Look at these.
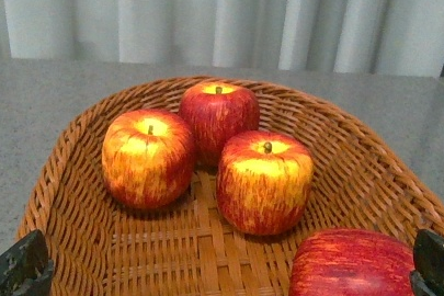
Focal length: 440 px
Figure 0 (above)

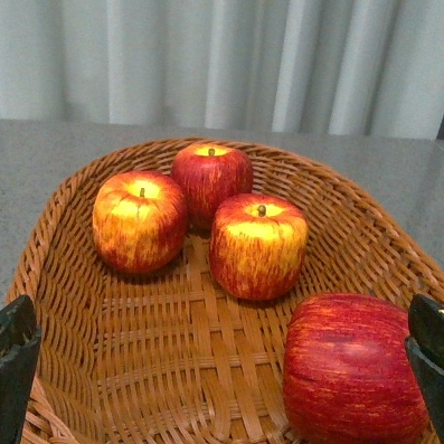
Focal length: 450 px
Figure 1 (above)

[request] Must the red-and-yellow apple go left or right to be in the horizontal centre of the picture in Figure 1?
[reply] Right
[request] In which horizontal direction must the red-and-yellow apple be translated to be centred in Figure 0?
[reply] Right
